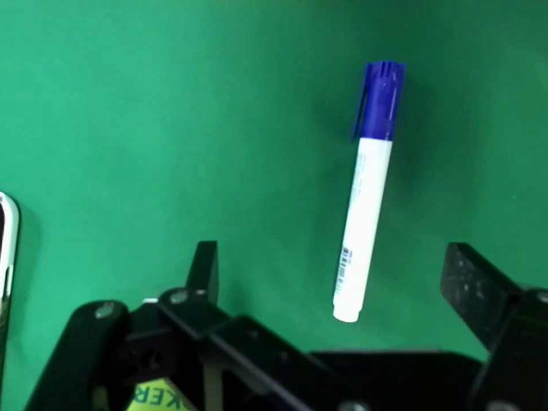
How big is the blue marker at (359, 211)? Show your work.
Real size ≈ 13.2 cm
Edges: (341, 320), (386, 61)
Apparent size = sqrt((386 - 341)^2 + (320 - 61)^2) = 263 px
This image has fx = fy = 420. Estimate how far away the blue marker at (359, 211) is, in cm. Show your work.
Depth = focal length * real size / apparent size = 420 * 13.2 / 263 = 21.1 cm
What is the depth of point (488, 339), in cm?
13.1
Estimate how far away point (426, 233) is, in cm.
22.2
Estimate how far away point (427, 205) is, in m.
0.220
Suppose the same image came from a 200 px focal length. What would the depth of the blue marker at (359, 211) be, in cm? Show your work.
Depth = focal length * real size / apparent size = 200 * 13.2 / 263 = 10.0 cm
